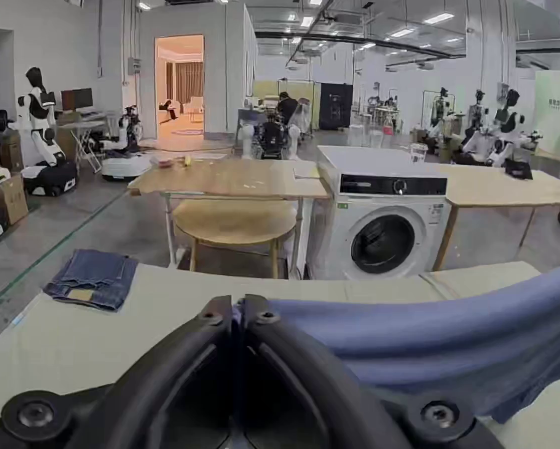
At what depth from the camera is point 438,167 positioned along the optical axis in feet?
5.974

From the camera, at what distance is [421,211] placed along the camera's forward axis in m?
1.308

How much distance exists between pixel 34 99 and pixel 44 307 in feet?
9.622

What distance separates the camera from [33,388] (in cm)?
41.3

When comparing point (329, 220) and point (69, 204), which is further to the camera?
point (69, 204)

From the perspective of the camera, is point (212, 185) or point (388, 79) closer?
point (212, 185)

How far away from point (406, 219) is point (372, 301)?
605mm

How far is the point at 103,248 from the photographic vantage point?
1895 mm

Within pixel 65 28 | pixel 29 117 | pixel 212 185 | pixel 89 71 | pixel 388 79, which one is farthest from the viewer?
pixel 388 79

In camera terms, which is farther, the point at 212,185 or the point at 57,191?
the point at 57,191

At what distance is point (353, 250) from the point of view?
1.416m

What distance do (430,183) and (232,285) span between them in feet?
3.307

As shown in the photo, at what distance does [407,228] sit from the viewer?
1.379 metres

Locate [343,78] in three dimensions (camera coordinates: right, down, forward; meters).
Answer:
(1.943, -4.052, 7.266)

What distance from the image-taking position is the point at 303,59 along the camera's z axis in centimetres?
707.8

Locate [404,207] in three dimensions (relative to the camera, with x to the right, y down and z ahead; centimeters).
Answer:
(59.5, -6.1, 129.0)

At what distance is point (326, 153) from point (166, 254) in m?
1.302

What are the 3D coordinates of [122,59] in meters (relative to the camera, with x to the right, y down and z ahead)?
(-3.036, -3.177, 4.294)

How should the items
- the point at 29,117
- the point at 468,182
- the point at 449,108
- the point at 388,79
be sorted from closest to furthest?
1. the point at 468,182
2. the point at 29,117
3. the point at 449,108
4. the point at 388,79

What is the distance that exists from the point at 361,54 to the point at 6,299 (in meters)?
8.801

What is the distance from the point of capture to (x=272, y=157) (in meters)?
2.563

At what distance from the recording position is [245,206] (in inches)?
72.16

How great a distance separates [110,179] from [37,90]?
154.6 cm
